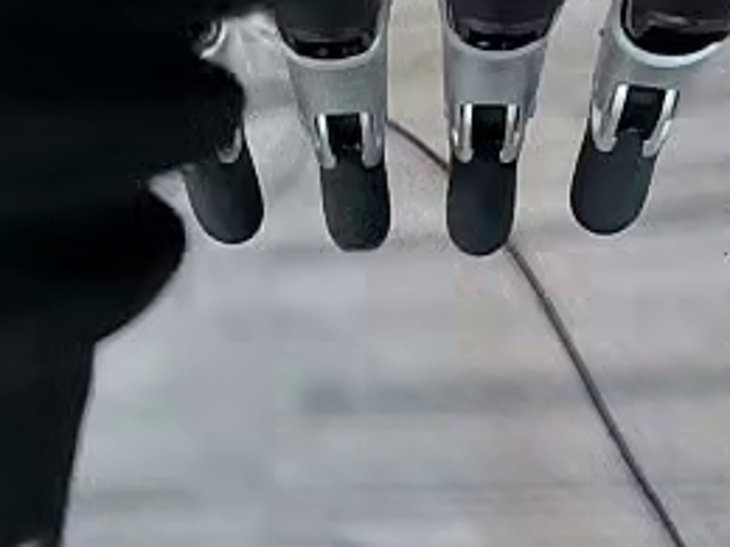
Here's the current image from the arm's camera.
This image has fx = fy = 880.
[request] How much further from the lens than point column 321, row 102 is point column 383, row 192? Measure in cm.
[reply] 3.1
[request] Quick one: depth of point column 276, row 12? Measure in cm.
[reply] 13.7
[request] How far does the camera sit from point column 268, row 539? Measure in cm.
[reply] 62.3
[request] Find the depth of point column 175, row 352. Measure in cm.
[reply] 68.4
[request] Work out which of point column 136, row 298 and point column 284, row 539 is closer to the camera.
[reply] point column 136, row 298
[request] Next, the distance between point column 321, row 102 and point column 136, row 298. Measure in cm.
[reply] 10.1
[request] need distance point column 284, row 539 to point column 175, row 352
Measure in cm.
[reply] 16.9
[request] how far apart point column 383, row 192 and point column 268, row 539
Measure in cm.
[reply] 48.6
